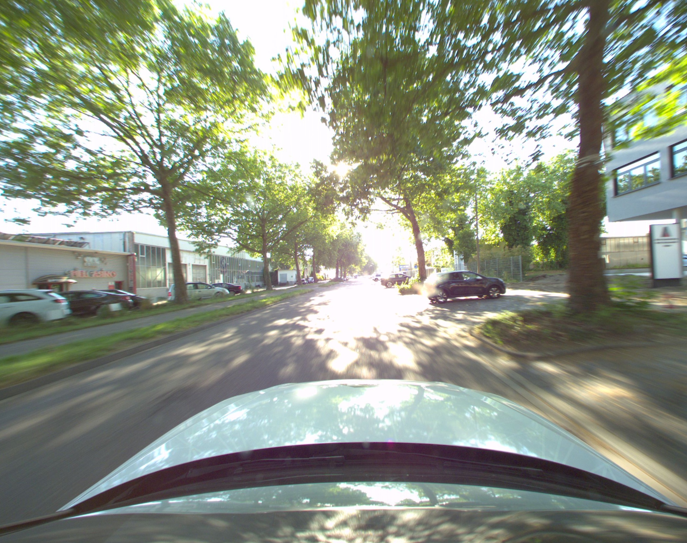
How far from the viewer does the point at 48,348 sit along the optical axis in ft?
19.3

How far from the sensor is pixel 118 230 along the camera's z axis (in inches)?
1219

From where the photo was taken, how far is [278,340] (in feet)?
21.3

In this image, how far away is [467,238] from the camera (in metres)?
34.4

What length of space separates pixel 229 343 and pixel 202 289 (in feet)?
58.4

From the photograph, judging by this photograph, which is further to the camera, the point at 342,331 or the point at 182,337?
the point at 182,337

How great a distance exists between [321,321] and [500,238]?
5242 cm

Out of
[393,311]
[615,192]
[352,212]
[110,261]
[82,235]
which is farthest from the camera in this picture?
[82,235]

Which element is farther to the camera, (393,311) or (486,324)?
(393,311)

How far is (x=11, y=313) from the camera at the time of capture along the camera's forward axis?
882cm

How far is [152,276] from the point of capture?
34013 mm

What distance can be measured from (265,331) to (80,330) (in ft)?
18.1

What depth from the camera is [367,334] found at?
22.3 ft

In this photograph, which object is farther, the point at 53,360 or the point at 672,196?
the point at 672,196

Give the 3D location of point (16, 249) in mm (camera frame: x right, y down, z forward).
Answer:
(-23335, -1579, 21201)

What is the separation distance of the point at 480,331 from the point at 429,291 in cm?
691

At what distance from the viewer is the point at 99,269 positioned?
27.4 meters

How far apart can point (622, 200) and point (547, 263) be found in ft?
112

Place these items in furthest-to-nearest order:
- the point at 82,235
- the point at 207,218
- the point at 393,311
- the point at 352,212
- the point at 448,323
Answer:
1. the point at 82,235
2. the point at 207,218
3. the point at 352,212
4. the point at 393,311
5. the point at 448,323

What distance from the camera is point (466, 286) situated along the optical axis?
1278cm

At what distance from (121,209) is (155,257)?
19955mm

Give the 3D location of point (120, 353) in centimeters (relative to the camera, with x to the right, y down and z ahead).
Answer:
(-489, 178, 636)

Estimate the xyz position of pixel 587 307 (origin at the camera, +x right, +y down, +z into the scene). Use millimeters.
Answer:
(4987, 726, 5333)
